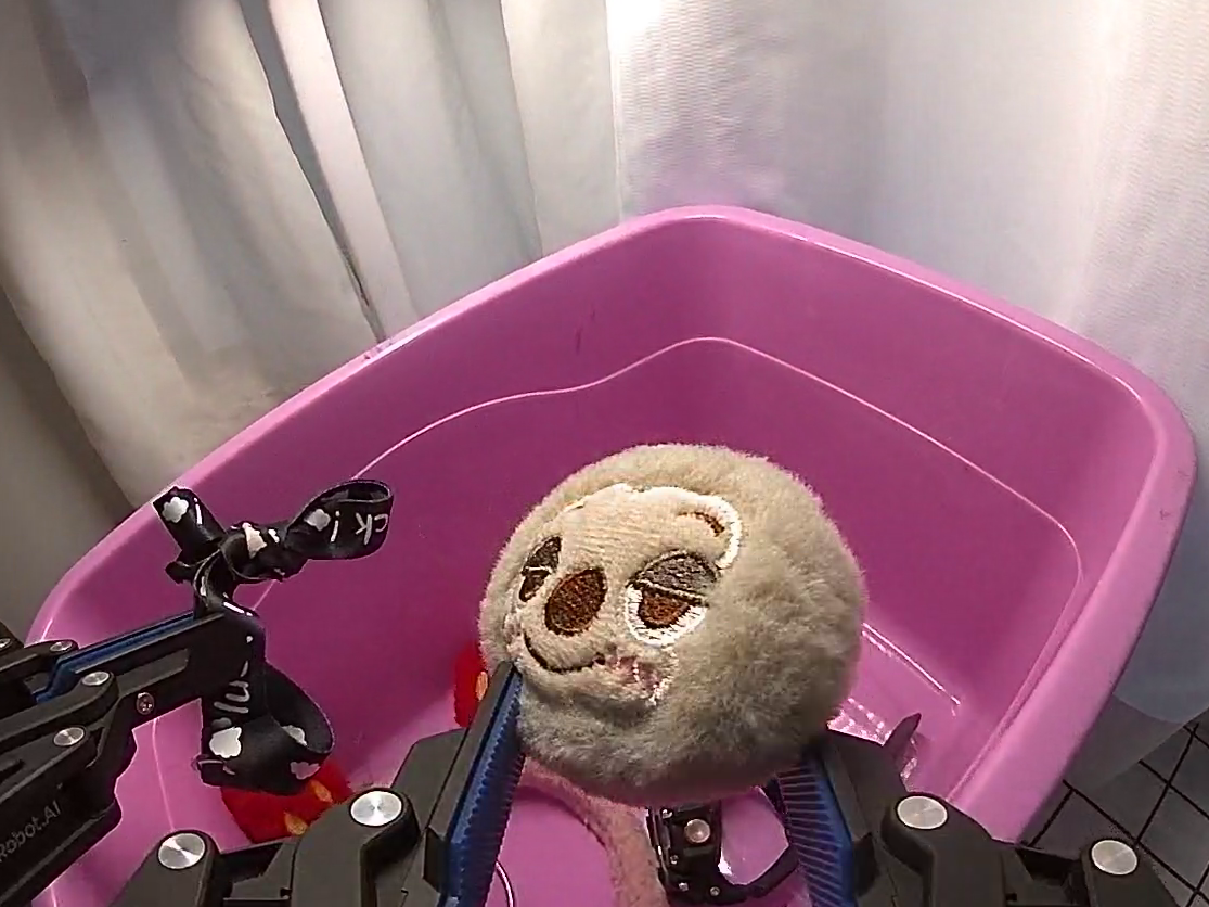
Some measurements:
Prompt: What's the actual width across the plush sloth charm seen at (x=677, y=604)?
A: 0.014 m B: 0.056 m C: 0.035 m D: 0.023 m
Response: B: 0.056 m

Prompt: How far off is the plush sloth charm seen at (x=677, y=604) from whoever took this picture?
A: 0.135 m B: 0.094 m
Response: B: 0.094 m

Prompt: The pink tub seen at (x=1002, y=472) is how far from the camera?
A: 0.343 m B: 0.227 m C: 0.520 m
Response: B: 0.227 m

